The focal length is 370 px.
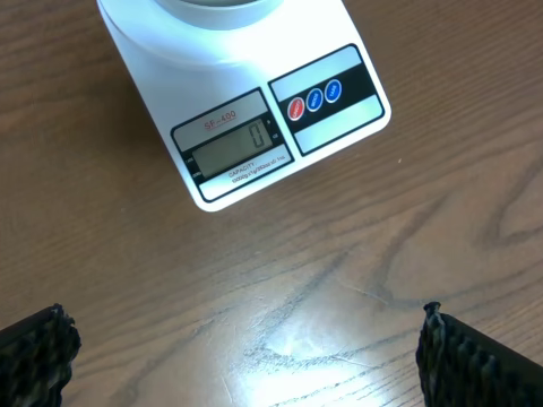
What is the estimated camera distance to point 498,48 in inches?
11.46

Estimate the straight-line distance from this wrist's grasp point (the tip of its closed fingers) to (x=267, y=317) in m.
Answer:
0.172

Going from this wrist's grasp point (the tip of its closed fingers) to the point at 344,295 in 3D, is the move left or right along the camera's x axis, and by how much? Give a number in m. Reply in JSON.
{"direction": "right", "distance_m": 0.059}

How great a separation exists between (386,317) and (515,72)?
8.35 inches

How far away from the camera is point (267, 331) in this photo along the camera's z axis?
0.260m

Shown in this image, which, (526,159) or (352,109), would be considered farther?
(526,159)

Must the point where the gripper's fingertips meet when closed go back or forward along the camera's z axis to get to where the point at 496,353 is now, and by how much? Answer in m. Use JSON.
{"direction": "back", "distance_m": 0.020}

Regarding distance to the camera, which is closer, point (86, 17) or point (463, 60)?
point (86, 17)

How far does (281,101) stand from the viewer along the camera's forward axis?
25.0 centimetres

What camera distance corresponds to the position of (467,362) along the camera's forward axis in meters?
0.081

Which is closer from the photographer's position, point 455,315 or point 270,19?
point 270,19

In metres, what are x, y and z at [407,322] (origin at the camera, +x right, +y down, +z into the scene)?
(0.099, 0.087, 0.272)

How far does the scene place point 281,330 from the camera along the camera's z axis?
0.262 m

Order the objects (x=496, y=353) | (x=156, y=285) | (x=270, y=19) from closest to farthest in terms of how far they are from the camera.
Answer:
(x=496, y=353)
(x=270, y=19)
(x=156, y=285)

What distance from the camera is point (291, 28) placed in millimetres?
249

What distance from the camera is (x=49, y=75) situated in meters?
0.251

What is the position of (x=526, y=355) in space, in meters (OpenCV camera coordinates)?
(0.189, 0.113, 0.282)

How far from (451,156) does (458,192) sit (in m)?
0.028

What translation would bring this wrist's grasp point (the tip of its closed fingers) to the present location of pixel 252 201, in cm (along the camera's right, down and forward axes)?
(-0.7, -3.5, 16.9)

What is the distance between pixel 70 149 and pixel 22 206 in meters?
0.052

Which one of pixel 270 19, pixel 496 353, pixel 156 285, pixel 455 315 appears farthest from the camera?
pixel 455 315

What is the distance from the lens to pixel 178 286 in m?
0.255

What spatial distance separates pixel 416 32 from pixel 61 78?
26.5 centimetres

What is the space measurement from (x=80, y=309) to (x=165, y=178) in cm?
10.8

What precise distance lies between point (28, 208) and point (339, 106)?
228 millimetres

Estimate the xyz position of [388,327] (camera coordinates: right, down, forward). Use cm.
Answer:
(8.4, 9.0, 27.1)

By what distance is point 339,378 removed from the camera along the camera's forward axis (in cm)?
26.5
